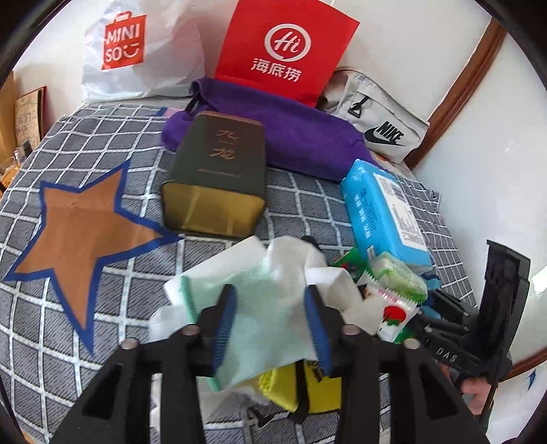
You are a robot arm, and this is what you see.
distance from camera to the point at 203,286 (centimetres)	11.7
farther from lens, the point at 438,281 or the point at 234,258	point at 438,281
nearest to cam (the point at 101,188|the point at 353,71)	point at 101,188
